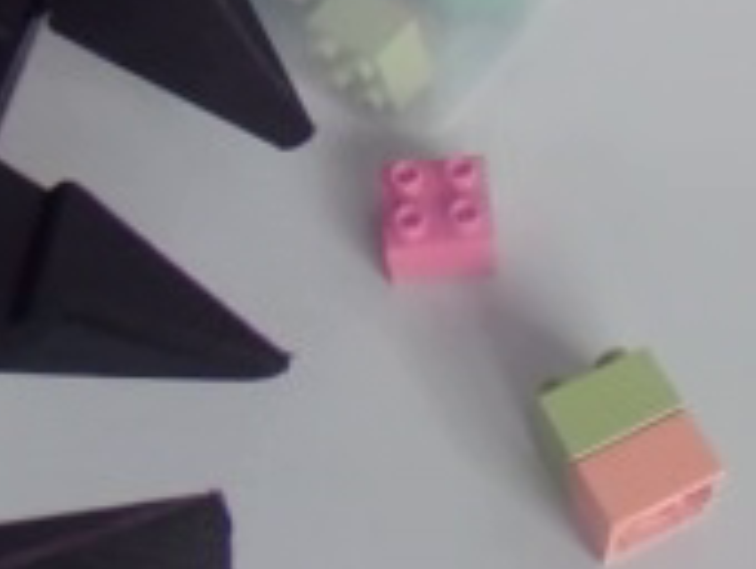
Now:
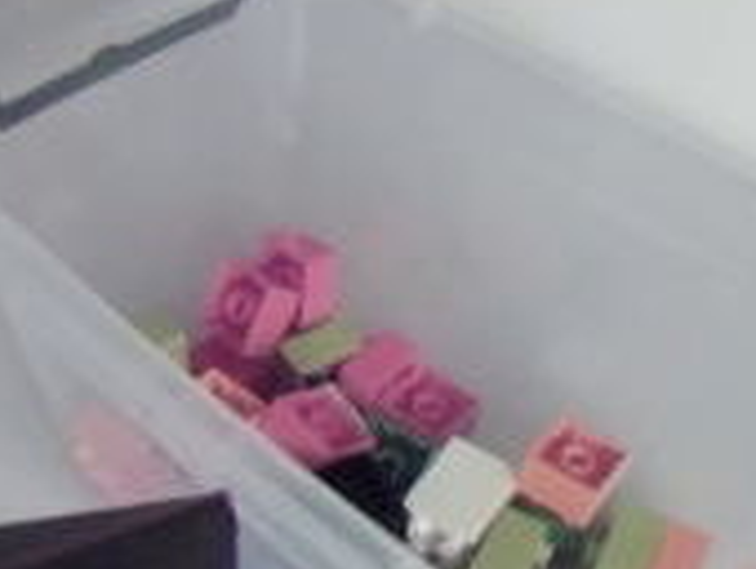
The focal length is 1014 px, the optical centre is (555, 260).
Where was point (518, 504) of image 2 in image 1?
out of view
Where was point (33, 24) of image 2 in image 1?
out of view
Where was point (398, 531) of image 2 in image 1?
out of view
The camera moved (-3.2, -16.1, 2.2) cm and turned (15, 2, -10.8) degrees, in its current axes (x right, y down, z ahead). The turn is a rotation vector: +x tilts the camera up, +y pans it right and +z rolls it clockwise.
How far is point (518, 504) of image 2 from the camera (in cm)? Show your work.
Same point in image 1: out of view, so can't triangulate
Depth ≈ 38.0 cm
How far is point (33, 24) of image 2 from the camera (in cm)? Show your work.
Same point in image 1: out of view, so can't triangulate
Depth ≈ 61.4 cm
